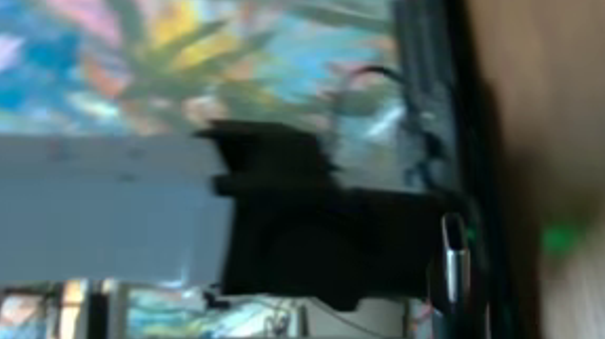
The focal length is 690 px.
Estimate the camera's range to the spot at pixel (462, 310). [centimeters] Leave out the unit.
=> 8.6
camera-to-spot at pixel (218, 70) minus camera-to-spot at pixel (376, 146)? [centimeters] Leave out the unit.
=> -25.4
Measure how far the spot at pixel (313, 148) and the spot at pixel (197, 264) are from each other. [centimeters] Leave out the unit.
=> 9.1
